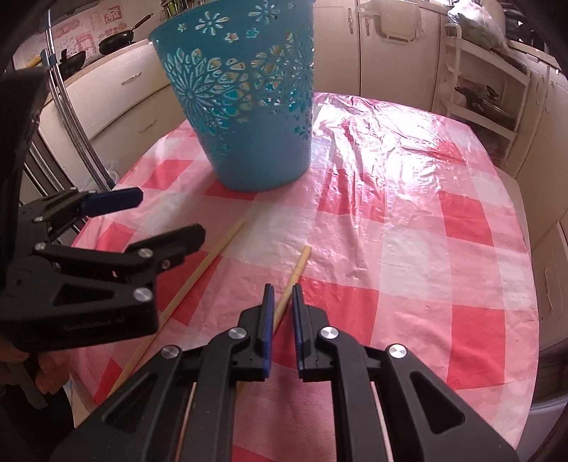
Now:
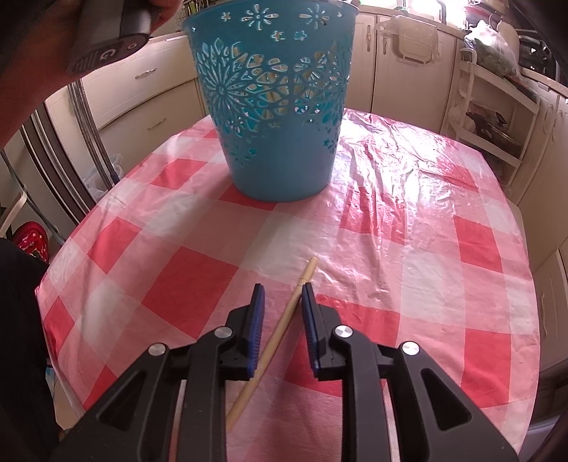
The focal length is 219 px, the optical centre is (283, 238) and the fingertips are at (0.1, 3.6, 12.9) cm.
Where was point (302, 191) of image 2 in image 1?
[280, 179]
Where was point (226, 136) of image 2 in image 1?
[202, 135]
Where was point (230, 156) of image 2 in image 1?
[209, 153]
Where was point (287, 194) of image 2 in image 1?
[266, 183]
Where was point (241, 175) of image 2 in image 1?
[221, 169]
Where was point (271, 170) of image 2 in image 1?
[246, 162]
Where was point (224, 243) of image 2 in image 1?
[210, 236]
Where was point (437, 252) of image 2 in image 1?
[420, 228]
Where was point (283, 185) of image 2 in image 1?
[262, 175]
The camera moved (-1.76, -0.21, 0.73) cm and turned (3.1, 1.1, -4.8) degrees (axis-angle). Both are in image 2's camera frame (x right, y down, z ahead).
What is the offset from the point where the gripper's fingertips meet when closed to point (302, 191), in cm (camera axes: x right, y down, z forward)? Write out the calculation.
In image 1: (280, 179)
Lens distortion: small
Corrected for the turn = (280, 179) rotated by (-3.1, -1.1, 4.8) degrees = (280, 191)
Disparity in x = 280 − 302 = -22 px
Pixels from centre = 280 − 283 = -3 px
Depth = (focal length × move right − pixels from centre × move ahead) / disparity = (219 × (-1.76) − (-3) × 0.73) / (-22) = (-385.44 − (-2.19)) / (-22) = -383.25 / (-22) = 17.4 cm
Right of the camera = (x − centre x) × depth / focal length = (302 − 283) × 17.4 / 219 = 1.5 cm
Down from the camera = (y − centre y) × depth / focal length = (191 − 238) × 17.4 / 219 = -3.7 cm
From the fingertips = (right, down, depth) − fingertips = (1.5, -3.7, 17.4) − (0.1, 3.6, 12.9) = (1.4, -7.3, 4.5) cm
Would closing now pinch that exact spot? no
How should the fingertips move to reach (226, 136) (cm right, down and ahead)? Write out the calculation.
In image 1: (202, 135)
Lens distortion: too large to triangulate
Estimated depth ≈ 14.5 cm
Right of the camera ≈ -4.2 cm
Down from the camera ≈ -7.5 cm
From the fingertips = (right, down, depth) − fingertips = (-4.2, -7.5, 14.5) − (0.1, 3.6, 12.9) = (-4.3, -11.1, 1.6) cm
Would closing now pinch that exact spot? no
